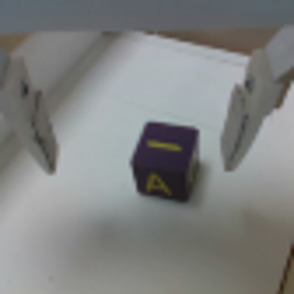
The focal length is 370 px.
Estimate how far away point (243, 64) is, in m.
0.310
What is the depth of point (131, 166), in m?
0.222
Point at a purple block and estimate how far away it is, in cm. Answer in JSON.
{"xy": [162, 159], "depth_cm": 21.8}
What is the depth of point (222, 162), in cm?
25.5
